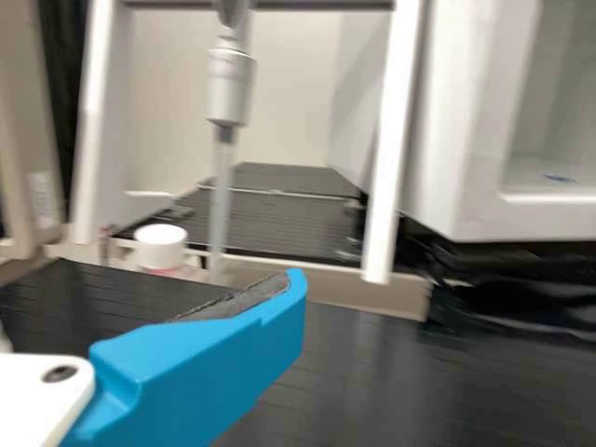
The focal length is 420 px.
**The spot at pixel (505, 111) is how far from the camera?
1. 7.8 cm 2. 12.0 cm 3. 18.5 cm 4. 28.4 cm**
4. 28.4 cm

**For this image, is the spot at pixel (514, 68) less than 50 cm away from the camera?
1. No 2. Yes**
2. Yes

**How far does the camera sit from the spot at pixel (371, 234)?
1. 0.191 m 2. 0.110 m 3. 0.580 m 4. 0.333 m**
4. 0.333 m

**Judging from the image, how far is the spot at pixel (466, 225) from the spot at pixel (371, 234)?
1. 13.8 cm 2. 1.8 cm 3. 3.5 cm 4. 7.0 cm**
4. 7.0 cm

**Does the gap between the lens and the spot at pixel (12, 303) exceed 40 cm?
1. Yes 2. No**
2. No

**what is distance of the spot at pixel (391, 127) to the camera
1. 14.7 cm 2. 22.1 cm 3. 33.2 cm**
3. 33.2 cm

